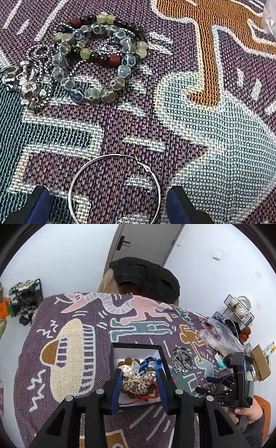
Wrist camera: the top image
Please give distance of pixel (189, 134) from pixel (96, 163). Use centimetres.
Around 6.0 centimetres, point to point.
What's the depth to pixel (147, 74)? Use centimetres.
15.6 centimetres.
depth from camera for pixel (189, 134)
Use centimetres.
Pixel (189, 134) sits about 13.8 centimetres away.
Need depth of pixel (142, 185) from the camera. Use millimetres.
Pixel (142, 185) sits about 121 millimetres away.
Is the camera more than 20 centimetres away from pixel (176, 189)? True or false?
false
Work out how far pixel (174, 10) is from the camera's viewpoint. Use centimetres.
About 19.7 centimetres from the camera.
